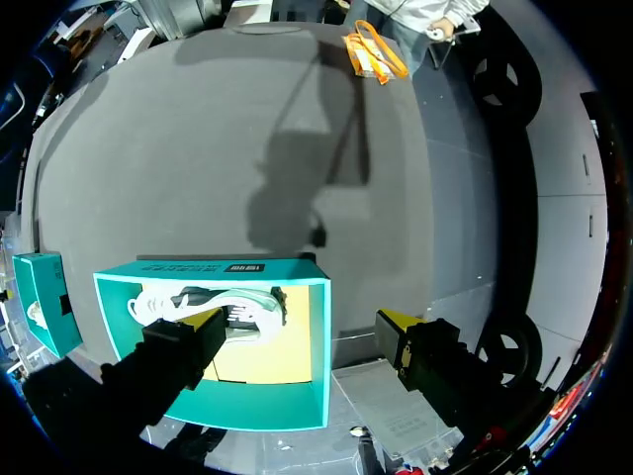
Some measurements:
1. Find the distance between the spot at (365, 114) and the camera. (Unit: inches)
15
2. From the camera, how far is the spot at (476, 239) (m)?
1.34
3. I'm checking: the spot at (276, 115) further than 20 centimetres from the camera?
Yes
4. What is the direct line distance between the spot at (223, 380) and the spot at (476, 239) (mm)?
1893
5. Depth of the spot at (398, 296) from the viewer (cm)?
41
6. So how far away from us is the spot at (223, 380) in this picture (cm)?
36
